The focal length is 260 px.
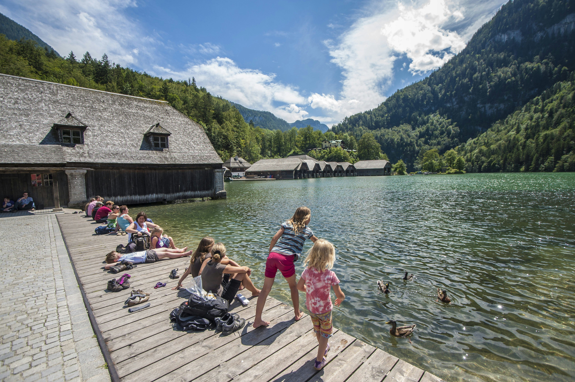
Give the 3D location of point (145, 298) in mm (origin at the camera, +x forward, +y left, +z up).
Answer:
(5815, 3168, -2411)

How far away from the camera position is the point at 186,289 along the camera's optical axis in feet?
16.5

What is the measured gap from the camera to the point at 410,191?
125 ft

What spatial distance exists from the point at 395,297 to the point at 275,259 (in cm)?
449

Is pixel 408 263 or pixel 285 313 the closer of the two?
pixel 285 313

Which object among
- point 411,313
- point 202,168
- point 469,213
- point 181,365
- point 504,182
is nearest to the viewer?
point 181,365

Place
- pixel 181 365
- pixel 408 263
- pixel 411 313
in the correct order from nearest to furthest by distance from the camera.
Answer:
pixel 181 365
pixel 411 313
pixel 408 263

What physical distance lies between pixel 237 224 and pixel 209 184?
15074 mm

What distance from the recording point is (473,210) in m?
20.3

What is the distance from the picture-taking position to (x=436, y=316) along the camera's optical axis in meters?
6.37

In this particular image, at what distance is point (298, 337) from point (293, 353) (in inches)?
17.3

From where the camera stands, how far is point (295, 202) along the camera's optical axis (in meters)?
26.9

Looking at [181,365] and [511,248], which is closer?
[181,365]

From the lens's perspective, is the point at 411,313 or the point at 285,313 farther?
the point at 411,313

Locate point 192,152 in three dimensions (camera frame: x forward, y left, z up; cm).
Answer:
(2938, 1062, 428)

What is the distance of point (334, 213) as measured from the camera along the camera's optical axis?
66.2 ft

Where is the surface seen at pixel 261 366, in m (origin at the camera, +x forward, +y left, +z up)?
(3.81, 0.39, -2.58)

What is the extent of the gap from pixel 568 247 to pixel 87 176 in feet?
103

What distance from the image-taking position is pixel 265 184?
61.7 m

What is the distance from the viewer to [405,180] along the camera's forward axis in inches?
2880

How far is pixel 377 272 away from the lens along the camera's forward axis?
8.92 metres

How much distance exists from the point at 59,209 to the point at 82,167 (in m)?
3.91

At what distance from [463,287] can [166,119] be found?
31.4 meters
